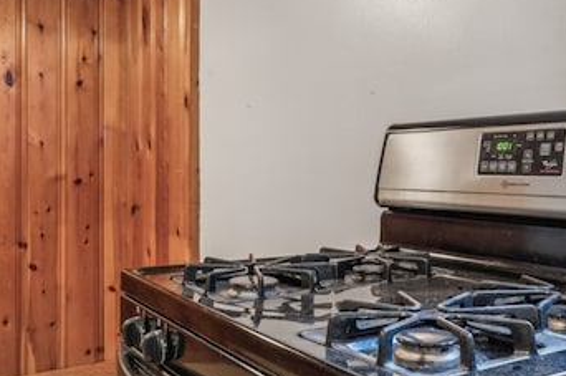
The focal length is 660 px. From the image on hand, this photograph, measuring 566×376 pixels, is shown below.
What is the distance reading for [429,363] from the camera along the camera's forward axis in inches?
24.6

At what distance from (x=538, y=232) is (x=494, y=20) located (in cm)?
53

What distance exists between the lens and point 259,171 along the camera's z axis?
7.17ft

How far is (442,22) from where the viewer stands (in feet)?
4.97

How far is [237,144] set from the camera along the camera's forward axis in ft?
7.53

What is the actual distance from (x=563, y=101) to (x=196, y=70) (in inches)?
60.4

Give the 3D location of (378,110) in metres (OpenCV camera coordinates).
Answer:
(0.25, -0.20, 1.70)

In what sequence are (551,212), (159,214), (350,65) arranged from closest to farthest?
(551,212)
(350,65)
(159,214)

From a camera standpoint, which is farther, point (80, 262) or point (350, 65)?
point (80, 262)

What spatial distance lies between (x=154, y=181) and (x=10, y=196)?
2.34 ft

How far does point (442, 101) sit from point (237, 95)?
3.11 ft

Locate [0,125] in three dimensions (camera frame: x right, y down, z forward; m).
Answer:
(-1.26, -0.28, 3.01)

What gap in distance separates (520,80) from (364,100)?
0.49 m

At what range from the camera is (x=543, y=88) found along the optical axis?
1.30 m

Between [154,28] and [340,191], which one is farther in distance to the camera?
[154,28]

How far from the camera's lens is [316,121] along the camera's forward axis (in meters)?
1.91

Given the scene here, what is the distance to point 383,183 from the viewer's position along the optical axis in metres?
1.44

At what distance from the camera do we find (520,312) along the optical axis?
771 millimetres

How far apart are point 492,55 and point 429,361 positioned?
95cm

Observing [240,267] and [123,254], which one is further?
[123,254]

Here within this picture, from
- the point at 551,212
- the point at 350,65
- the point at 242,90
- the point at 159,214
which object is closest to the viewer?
the point at 551,212

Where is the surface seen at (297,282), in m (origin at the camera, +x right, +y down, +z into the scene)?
(0.02, 0.16, 1.10)

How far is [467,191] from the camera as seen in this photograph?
1217 millimetres
